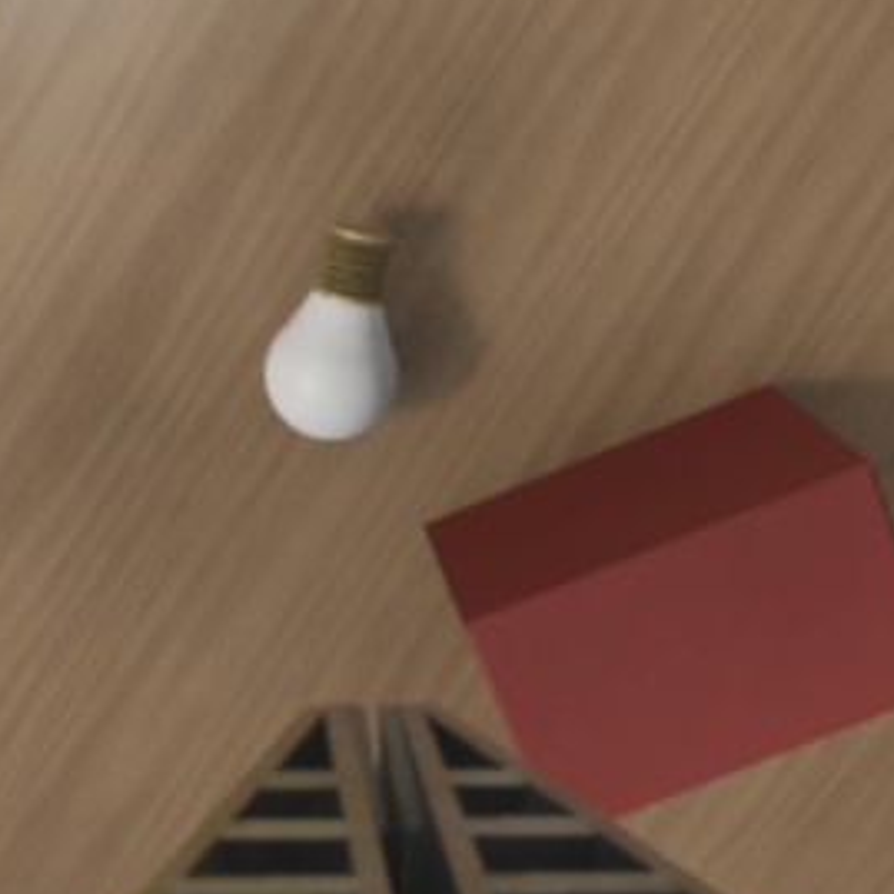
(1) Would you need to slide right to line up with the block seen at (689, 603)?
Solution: yep
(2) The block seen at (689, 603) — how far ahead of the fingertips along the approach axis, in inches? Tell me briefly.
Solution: 6.2 inches or so.
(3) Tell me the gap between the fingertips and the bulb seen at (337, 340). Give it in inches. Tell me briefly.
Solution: About 7.3 inches straight-line.
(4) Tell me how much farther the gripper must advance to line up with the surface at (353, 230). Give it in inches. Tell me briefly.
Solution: Approximately 7.5 inches.
